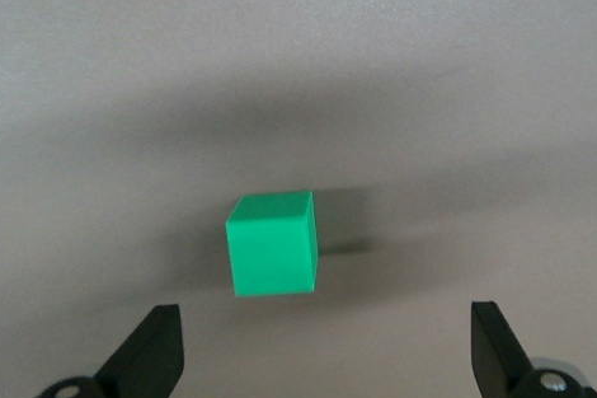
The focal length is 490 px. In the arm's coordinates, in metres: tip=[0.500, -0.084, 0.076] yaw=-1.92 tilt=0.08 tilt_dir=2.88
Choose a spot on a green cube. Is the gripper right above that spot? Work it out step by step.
Green cube: pixel (271, 226)
Where the gripper would land: (335, 224)
Error right in the image ≈ -0.025 m
Error up in the image ≈ 0.012 m
Image right, in the arm's axes = (cos(yaw), sin(yaw)) = (cos(-1.92), sin(-1.92)) = (-0.342, -0.940)
Image up, in the arm's axes = (-sin(yaw), cos(yaw)) = (0.940, -0.342)
Move = error right · image right + error up · image up = -0.025 · (-0.342, -0.940) + 0.012 · (0.940, -0.342) = (0.020, 0.019) m
Target = tip + move = (0.500, -0.084) + (0.020, 0.019) = (0.520, -0.065) m
Distance to move = √(0.020² + 0.019²) = 0.028 m
Lined up (within 0.02 m)? 0.028 ≥ 0.02, so no
